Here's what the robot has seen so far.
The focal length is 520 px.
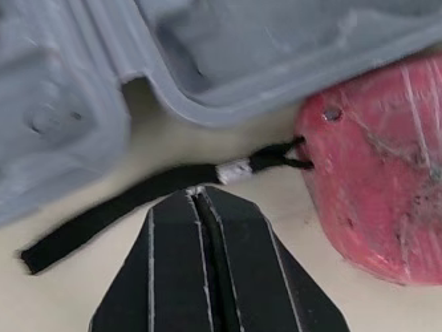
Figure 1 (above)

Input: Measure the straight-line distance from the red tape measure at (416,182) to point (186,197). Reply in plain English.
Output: Going straight from the red tape measure at (416,182) to point (186,197) covers 2.9 inches.
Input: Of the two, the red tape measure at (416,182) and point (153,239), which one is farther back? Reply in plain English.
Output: Of the red tape measure at (416,182) and point (153,239), the more distant from the viewpoint is the red tape measure at (416,182).
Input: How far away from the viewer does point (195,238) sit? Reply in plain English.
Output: The depth at point (195,238) is 3.0 inches.
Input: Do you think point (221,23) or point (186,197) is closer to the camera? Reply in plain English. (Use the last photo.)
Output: The nearer to the camera, of point (221,23) and point (186,197), is point (186,197).
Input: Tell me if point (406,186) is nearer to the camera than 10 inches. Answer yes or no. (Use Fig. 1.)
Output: yes
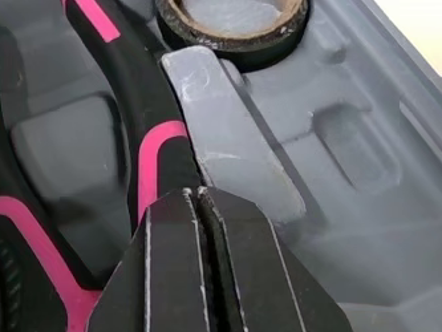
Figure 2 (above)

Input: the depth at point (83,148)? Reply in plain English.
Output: From the viewpoint of this photo, point (83,148) is 4.9 inches away.
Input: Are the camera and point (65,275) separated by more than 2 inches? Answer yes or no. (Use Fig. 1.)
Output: yes
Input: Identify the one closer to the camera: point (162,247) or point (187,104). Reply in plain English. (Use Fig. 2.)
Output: Depth-wise, of point (162,247) and point (187,104), the nearer is point (162,247).
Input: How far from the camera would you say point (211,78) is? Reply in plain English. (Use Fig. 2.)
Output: Point (211,78) lies at roughly 5.0 inches from the camera.
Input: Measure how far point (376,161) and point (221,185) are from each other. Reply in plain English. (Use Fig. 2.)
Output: Going straight from point (376,161) to point (221,185) covers 1.6 inches.
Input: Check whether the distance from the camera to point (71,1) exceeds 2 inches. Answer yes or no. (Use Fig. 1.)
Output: yes
